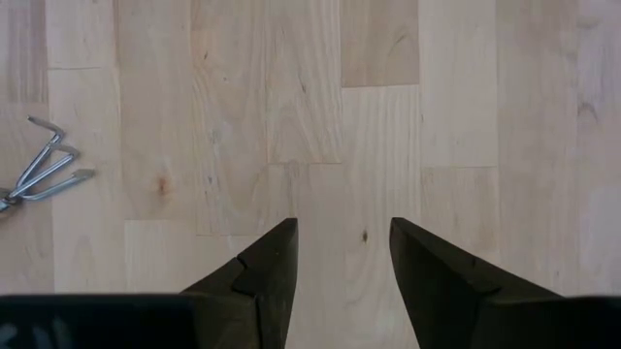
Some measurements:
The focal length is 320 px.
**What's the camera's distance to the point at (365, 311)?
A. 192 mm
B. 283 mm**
A.

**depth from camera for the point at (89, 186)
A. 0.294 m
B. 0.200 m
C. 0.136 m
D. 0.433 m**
B.

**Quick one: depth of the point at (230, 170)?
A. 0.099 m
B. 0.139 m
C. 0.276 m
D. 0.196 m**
D.

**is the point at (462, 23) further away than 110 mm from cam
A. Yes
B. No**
A.

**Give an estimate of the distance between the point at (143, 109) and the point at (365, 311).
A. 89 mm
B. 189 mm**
B.

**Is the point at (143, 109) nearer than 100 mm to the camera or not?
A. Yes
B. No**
B.

